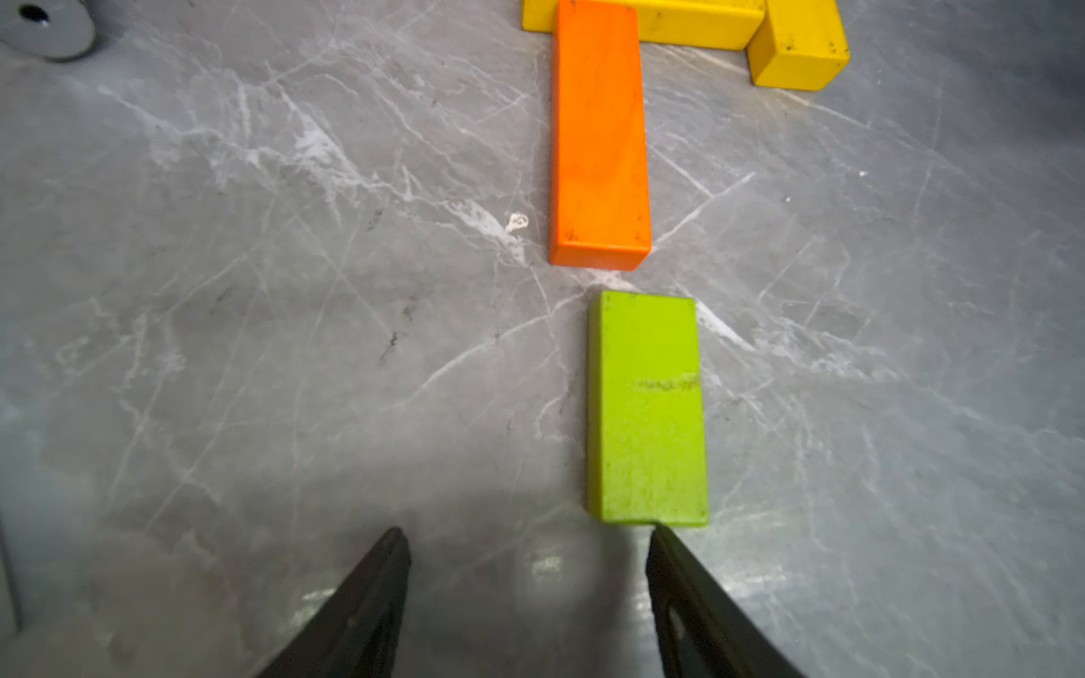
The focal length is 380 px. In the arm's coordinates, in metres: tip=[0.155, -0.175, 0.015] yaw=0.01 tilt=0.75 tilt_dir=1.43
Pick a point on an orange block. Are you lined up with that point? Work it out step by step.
Orange block: at (598, 135)
Spot straight below the gripper: (527, 539)
Error right in the picture ≈ 0.020 m
Error up in the picture ≈ 0.112 m
Picture right, in the arm's axes = (cos(yaw), sin(yaw)) = (cos(0.01), sin(0.01)) = (1.000, 0.010)
Picture up, in the arm's axes = (-sin(yaw), cos(yaw)) = (-0.010, 1.000)
Move = error right * picture right + error up * picture up = 0.020 * (1.000, 0.010) + 0.112 * (-0.010, 1.000) = (0.019, 0.112) m
Target = tip + move = (0.155, -0.175) + (0.019, 0.112) = (0.174, -0.063) m
Distance to move = sqrt(0.019^2 + 0.112^2) = 0.114 m
Lined up (within 0.02 m)? 0.114 >= 0.02, so no
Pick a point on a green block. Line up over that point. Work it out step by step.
Green block: at (645, 411)
Spot straight below the gripper: (527, 539)
Error right in the picture ≈ 0.029 m
Error up in the picture ≈ 0.032 m
Picture right, in the arm's axes = (cos(yaw), sin(yaw)) = (cos(0.01), sin(0.01)) = (1.000, 0.010)
Picture up, in the arm's axes = (-sin(yaw), cos(yaw)) = (-0.010, 1.000)
Move = error right * picture right + error up * picture up = 0.029 * (1.000, 0.010) + 0.032 * (-0.010, 1.000) = (0.029, 0.032) m
Target = tip + move = (0.155, -0.175) + (0.029, 0.032) = (0.184, -0.143) m
Distance to move = sqrt(0.029^2 + 0.032^2) = 0.043 m
Lined up before moving (within 0.02 m)? 0.043 >= 0.02, so no
